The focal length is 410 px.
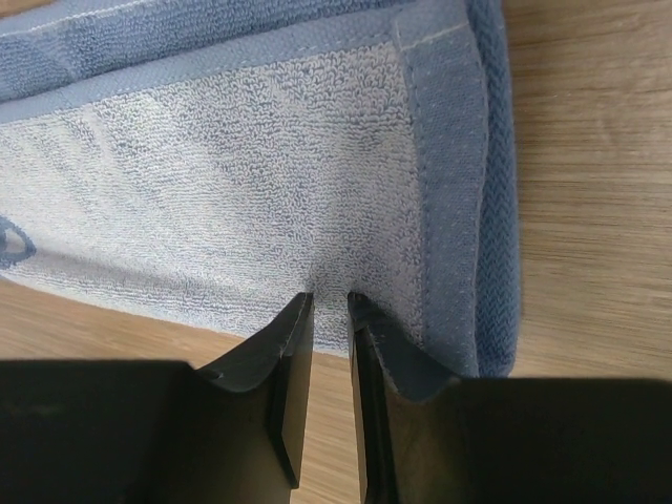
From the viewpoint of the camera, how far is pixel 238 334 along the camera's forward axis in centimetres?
18.7

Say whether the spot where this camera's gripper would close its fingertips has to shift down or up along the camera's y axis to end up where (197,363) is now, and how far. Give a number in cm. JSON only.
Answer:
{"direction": "down", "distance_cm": 4.8}

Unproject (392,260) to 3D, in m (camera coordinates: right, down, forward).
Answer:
(0.017, 0.003, 0.130)

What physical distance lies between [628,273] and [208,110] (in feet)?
0.423

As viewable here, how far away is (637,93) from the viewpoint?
84 mm

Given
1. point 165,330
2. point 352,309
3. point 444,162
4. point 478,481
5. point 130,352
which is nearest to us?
point 478,481

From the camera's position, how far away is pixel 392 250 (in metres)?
0.128

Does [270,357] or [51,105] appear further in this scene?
[51,105]

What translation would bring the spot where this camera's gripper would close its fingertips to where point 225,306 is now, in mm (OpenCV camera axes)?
(-47, 6, 33)

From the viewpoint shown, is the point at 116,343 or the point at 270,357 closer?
the point at 270,357

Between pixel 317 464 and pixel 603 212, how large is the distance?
0.719 feet

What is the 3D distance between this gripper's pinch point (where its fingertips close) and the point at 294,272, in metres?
0.017

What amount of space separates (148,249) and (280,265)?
0.240ft

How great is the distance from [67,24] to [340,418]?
0.651 ft

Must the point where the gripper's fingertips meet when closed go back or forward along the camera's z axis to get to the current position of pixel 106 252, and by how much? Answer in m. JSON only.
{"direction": "forward", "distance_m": 0.055}

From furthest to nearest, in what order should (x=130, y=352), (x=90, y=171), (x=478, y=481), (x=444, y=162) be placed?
(x=130, y=352), (x=90, y=171), (x=444, y=162), (x=478, y=481)

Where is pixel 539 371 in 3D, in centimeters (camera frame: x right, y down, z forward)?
(6.7, 4.0, 13.6)

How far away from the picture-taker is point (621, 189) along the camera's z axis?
95 mm

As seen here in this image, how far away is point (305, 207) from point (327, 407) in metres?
0.118

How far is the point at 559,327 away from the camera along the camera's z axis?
0.123m

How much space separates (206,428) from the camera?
0.145ft

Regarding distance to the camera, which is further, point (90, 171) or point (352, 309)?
point (90, 171)

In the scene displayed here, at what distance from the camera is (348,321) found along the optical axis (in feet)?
0.485

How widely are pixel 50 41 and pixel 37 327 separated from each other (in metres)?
0.266

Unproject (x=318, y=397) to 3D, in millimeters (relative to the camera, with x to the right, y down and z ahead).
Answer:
(-9, 73, 205)

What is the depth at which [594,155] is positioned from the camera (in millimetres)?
94

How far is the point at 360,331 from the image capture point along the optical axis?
0.110 m
